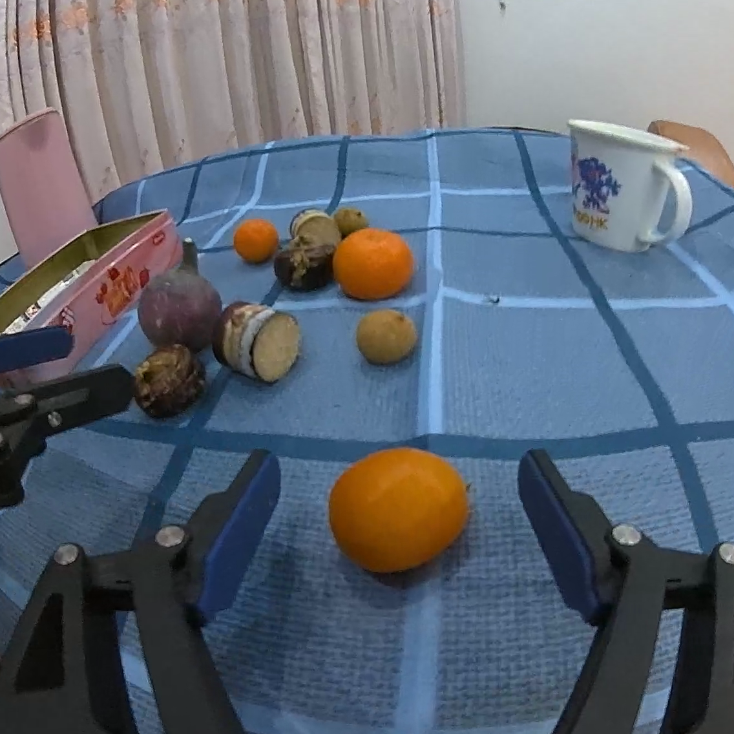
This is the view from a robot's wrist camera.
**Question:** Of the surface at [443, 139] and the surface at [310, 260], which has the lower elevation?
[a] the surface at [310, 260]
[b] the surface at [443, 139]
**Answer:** [a] the surface at [310, 260]

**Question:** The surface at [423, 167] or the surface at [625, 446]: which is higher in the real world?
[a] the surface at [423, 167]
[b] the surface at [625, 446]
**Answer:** [a] the surface at [423, 167]

